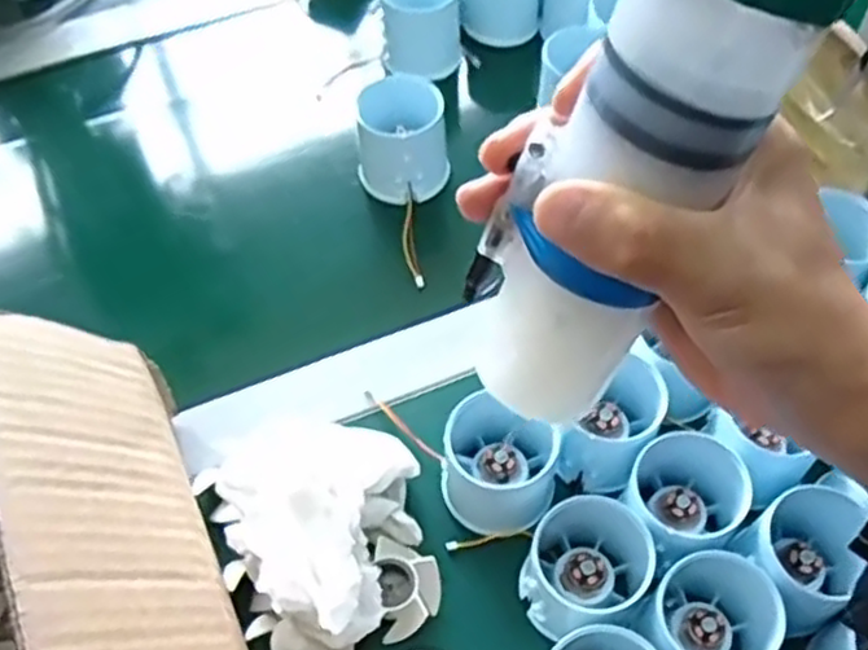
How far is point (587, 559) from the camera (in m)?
0.349
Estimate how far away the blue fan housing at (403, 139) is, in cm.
50.4
